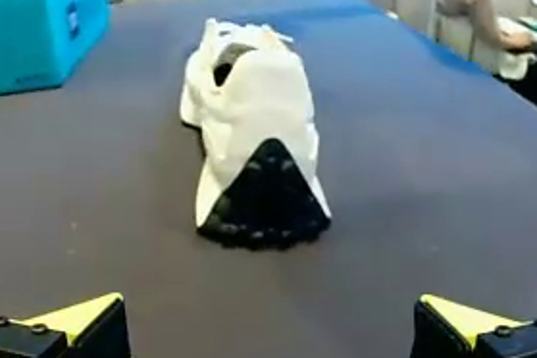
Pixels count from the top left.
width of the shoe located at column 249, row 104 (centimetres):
6.9
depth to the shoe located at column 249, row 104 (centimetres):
22.2
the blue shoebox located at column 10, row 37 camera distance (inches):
17.7
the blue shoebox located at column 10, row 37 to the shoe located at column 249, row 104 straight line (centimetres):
42.8
